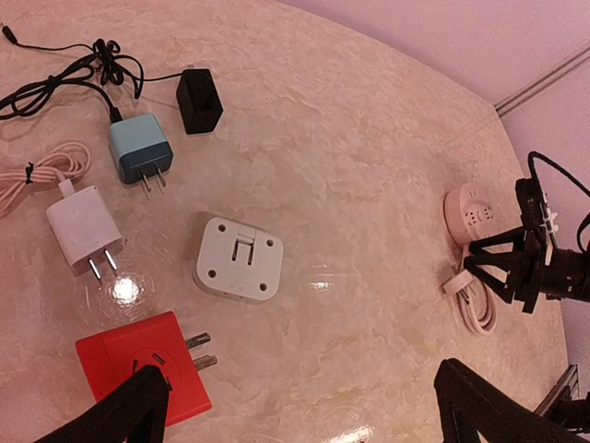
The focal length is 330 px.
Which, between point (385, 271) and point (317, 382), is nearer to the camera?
point (317, 382)

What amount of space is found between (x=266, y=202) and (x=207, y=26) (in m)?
0.232

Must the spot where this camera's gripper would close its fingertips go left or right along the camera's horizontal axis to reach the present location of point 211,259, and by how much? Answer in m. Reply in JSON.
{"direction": "left", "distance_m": 0.062}

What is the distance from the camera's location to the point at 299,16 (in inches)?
16.68

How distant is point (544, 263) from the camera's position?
28.9cm

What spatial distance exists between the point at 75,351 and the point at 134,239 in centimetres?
9.2

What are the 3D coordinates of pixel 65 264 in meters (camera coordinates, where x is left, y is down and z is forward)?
(0.161, 0.030, 0.188)

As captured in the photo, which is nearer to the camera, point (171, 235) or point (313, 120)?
point (171, 235)

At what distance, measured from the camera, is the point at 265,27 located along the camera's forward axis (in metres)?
0.377

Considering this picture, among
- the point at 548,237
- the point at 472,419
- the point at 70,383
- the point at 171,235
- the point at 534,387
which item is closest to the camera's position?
the point at 472,419

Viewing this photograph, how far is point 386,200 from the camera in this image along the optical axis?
364 millimetres

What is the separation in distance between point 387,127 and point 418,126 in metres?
0.081

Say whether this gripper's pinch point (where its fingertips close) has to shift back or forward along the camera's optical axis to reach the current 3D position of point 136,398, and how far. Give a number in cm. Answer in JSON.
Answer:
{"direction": "back", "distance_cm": 1.9}

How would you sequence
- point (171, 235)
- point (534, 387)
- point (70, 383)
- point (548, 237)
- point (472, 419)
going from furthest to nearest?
point (534, 387) → point (548, 237) → point (171, 235) → point (70, 383) → point (472, 419)

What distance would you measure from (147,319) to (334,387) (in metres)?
0.173

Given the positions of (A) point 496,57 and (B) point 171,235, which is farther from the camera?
(A) point 496,57

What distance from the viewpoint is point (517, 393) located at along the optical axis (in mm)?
386

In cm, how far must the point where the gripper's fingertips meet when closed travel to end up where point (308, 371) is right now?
17.0

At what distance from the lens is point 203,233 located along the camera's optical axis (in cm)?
24.8

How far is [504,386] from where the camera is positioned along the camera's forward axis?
1.220ft

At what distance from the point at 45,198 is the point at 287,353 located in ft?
0.733

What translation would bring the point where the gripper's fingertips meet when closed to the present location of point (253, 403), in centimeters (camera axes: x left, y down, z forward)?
(3.3, 8.6, 12.4)

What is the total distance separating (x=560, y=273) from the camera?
0.931 ft

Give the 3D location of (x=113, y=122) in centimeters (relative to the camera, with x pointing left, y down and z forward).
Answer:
(14.5, -7.9, 22.4)

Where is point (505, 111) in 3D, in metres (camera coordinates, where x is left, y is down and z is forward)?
(-0.608, -0.321, 0.772)

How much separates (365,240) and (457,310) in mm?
166

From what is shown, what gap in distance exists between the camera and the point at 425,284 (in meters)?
0.349
